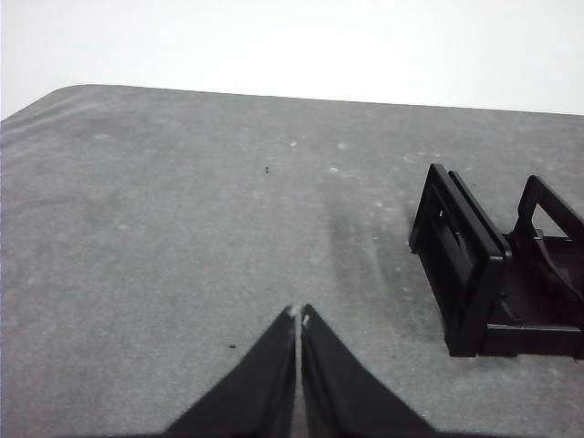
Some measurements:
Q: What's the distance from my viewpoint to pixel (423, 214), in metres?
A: 0.338 metres
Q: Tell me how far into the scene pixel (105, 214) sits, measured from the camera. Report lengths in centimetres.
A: 37.5 centimetres
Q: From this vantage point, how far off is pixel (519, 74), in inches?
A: 26.5 inches
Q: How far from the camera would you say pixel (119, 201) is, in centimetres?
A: 39.6 centimetres
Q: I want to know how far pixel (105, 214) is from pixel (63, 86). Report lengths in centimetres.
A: 44.3 centimetres
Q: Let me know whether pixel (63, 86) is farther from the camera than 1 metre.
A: Nope
